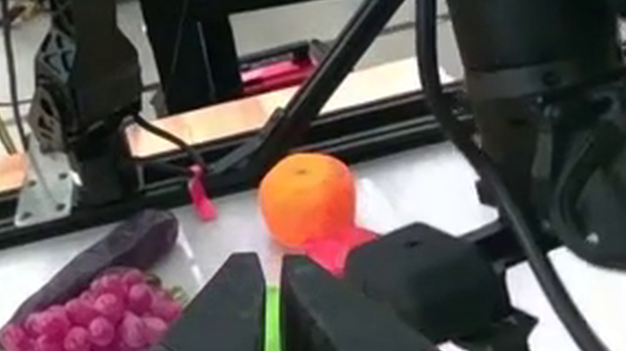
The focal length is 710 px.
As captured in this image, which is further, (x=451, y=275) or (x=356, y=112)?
(x=356, y=112)

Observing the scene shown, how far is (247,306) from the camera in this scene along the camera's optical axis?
0.279 ft

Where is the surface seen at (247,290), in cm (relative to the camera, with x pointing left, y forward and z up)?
(0.9, 9.0, -1.5)

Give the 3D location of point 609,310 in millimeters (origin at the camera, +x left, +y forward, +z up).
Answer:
(-177, 463, -82)

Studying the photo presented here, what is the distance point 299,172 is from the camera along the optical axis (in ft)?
1.707

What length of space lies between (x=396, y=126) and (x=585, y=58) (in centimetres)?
38.5

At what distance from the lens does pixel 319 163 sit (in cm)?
52.7

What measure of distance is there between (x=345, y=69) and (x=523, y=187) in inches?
12.27

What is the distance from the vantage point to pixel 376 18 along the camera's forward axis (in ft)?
1.834

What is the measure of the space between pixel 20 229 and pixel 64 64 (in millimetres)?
159

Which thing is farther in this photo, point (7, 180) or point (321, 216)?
point (7, 180)

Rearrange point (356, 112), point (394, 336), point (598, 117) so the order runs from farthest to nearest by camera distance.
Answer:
1. point (356, 112)
2. point (598, 117)
3. point (394, 336)

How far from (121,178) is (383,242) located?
36.3 centimetres

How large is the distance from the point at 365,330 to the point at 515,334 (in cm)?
21.3

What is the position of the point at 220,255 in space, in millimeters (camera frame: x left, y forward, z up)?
(72, 542, -61)

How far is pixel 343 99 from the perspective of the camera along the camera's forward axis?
0.700 m

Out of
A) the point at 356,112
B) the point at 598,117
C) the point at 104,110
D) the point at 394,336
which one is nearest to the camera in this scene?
the point at 394,336

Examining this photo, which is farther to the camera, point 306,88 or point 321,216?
point 306,88

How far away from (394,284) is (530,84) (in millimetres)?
83

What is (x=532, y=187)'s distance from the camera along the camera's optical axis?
270 mm

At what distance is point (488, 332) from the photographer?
10.80 inches

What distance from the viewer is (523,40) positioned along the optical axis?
257mm

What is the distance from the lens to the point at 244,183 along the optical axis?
0.604 meters
